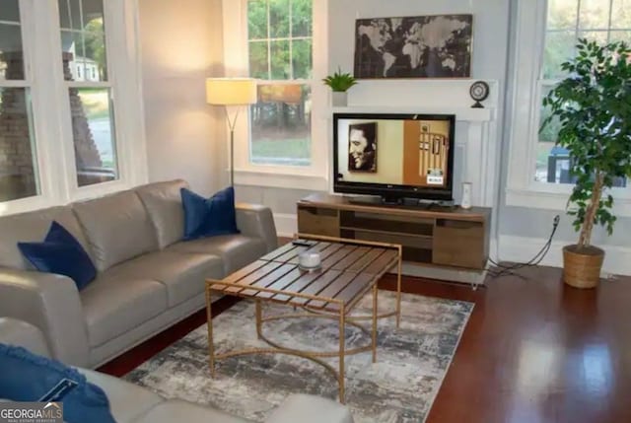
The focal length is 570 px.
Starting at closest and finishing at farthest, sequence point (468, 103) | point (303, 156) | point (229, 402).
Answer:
point (229, 402)
point (468, 103)
point (303, 156)

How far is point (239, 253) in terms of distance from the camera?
13.0 ft

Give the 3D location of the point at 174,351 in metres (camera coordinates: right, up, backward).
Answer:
(-0.81, -0.80, -3.29)

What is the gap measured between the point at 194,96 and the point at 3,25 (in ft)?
6.46

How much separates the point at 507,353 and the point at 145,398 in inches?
83.4

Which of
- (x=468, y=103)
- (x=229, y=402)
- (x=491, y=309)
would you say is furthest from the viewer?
(x=468, y=103)

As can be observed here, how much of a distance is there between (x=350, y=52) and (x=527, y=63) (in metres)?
1.47

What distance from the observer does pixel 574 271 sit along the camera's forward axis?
14.1 ft

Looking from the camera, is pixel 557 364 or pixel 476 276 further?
pixel 476 276

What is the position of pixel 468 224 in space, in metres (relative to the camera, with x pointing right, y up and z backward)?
(1.15, -0.10, -4.28)

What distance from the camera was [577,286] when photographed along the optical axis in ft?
14.1

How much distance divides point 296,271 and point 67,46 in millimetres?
2605

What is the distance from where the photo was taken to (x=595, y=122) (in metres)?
4.03

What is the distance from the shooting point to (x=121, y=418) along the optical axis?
189 centimetres

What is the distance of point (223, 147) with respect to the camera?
6.00m

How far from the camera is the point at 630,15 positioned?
14.1 feet

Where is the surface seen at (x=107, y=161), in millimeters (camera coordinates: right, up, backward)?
(-1732, 420, -4777)

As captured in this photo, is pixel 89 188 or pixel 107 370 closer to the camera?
pixel 107 370

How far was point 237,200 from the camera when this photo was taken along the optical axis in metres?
6.13

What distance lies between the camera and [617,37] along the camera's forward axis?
4371mm

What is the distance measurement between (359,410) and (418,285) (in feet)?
6.18

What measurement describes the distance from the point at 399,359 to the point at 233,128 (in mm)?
3431

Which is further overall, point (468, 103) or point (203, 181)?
point (203, 181)
